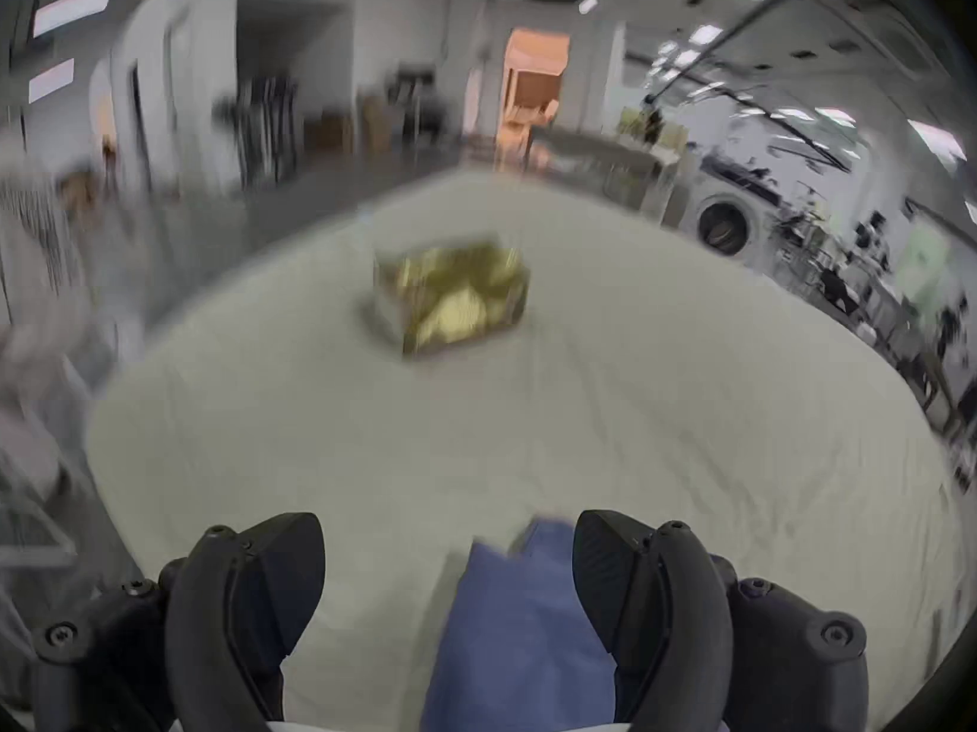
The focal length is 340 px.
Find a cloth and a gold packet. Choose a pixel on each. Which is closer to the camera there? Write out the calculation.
Cloth: pixel (526, 639), depth: about 16.6 cm
Gold packet: pixel (443, 294), depth: about 33.9 cm
Depths: 16.6 < 33.9
Closer to the camera: cloth
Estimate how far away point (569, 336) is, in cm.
38.9
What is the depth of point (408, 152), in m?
4.523
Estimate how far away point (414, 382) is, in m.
0.329
